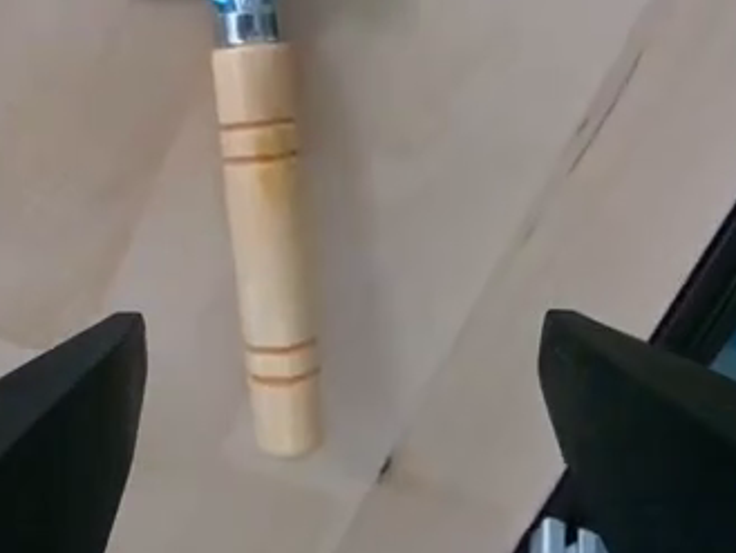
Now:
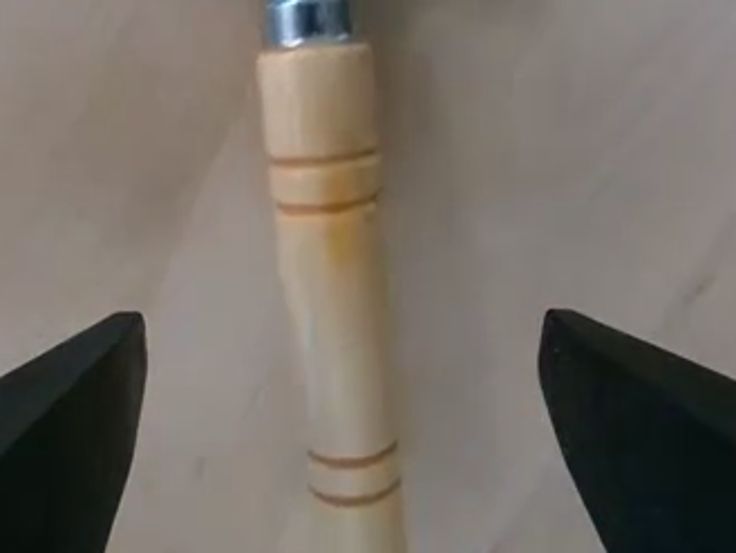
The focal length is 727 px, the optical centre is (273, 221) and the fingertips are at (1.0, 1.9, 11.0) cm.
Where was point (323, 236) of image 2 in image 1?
[258, 179]
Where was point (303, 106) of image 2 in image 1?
[244, 86]
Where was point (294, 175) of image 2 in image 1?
[237, 136]
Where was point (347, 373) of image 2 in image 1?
[275, 280]
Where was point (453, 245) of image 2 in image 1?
[352, 195]
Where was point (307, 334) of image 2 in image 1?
[246, 253]
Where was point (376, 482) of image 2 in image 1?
[298, 366]
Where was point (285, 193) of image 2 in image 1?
[230, 149]
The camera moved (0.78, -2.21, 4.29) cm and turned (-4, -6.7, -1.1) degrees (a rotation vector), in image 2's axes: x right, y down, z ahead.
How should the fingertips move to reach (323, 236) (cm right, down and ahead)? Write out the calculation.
Same point in image 1: (258, 179)
Lens distortion: small
With the camera's turn undone = (258, 179) rotated by (4, 6.7, 1.1) degrees = (345, 128)
Disparity in y = 128 - 236 = -108 px
Pixels from centre = 128 - 221 = -93 px
Depth = (focal length · move down - pixels from centre · move ahead) / disparity = (727 · (-2.21) - (-93) · 4.29) / (-108) = (-1606.67 - (-398.97)) / (-108) = -1207.7 / (-108) = 11.2 cm
Right of the camera = (x - centre x) · depth / focal length = (323 - 273) · 11.2 / 727 = 0.8 cm
Down from the camera = (y - centre y) · depth / focal length = (236 - 221) · 11.2 / 727 = 0.2 cm
From the fingertips = (right, down, depth) - fingertips = (0.8, 0.2, 11.2) - (1.0, 1.9, 11.0) = (-0.2, -1.7, 0.2) cm
Would closing now pinch that exact spot? maybe
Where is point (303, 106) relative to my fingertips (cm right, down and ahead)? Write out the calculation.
Same point in image 1: (244, 86)
Lens distortion: small
With the camera's turn undone = (244, 86) rotated by (4, 6.7, 1.1) degrees = (333, 33)
Disparity in y = 33 - 106 = -73 px
Pixels from centre = 33 - 221 = -188 px
Depth = (focal length · move down - pixels from centre · move ahead) / disparity = (727 · (-2.21) - (-188) · 4.29) / (-73) = (-1606.67 - (-806.52)) / (-73) = -800.15 / (-73) = 11.0 cm
Right of the camera = (x - centre x) · depth / focal length = (303 - 273) · 11.0 / 727 = 0.5 cm
Down from the camera = (y - centre y) · depth / focal length = (106 - 221) · 11.0 / 727 = -1.7 cm
From the fingertips = (right, down, depth) - fingertips = (0.5, -1.7, 11.0) - (1.0, 1.9, 11.0) = (-0.5, -3.6, 0.0) cm
Would closing now pinch that exact spot? no
